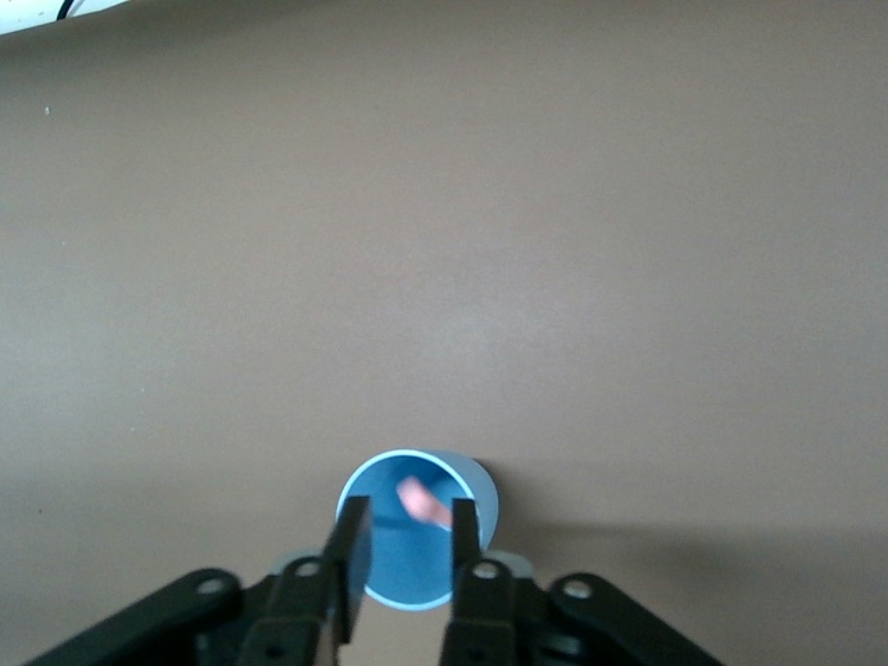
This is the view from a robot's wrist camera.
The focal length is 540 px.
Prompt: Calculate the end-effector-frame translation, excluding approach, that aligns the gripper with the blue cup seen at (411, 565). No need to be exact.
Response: left 0.01 metres / down 0.07 metres

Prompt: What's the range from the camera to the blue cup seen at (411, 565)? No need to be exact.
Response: about 0.27 metres

